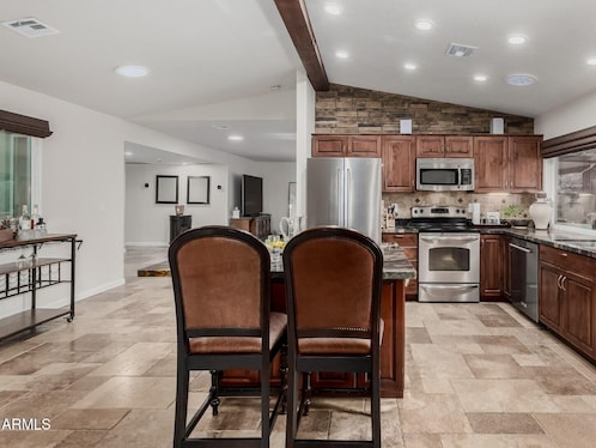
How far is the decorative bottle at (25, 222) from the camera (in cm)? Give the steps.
Opposite edges: (27, 204), (24, 239)
True span ≈ 32.8 cm
Span in pixels = √((27 − 24)² + (239 − 204)²) = 35 px
Focal length ≈ 440 px
Depth = focal length × true span ÷ span in pixels = 440 × 32.8 ÷ 35 = 412.3 cm
